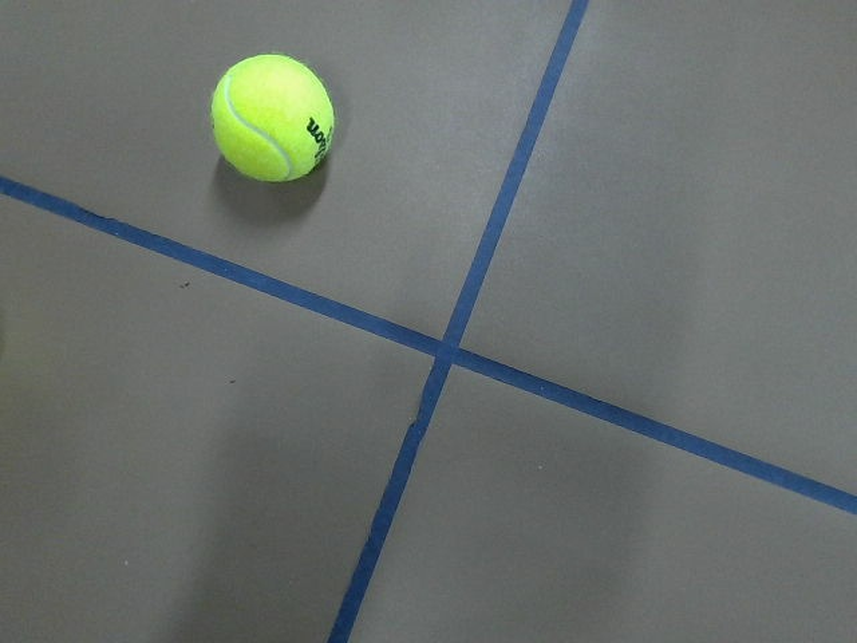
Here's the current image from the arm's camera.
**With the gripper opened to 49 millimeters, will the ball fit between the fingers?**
no

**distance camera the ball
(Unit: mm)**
The camera is 318 millimeters from the ball.

